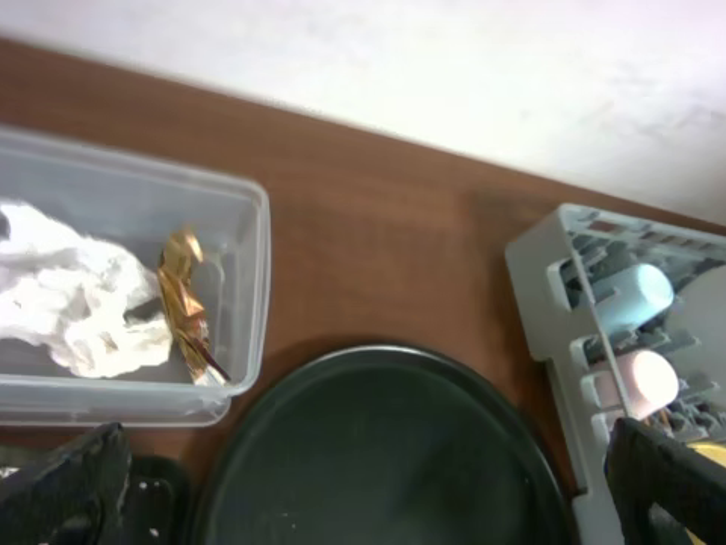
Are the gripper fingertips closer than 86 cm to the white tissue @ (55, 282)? Yes.
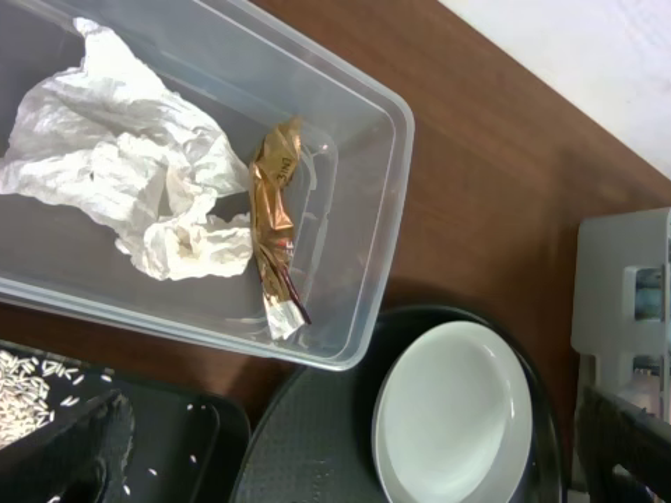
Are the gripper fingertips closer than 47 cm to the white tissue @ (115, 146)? Yes.
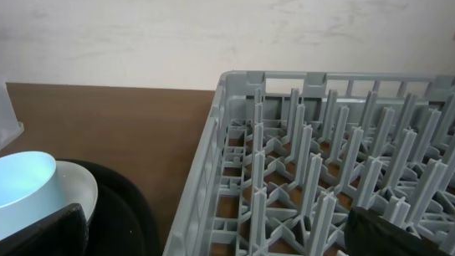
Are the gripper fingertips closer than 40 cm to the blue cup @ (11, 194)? Yes.
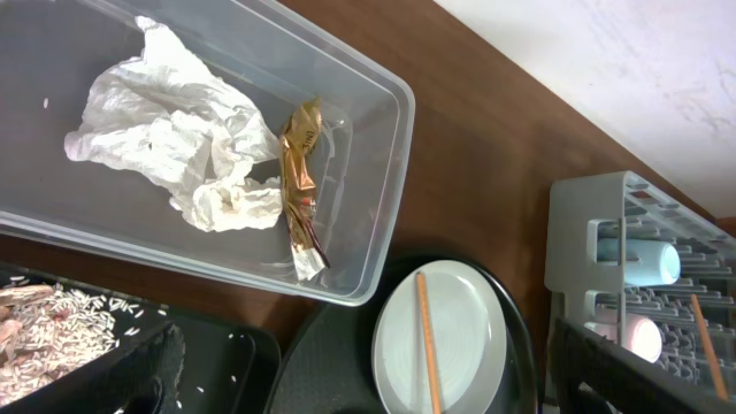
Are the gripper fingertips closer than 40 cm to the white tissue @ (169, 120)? Yes.
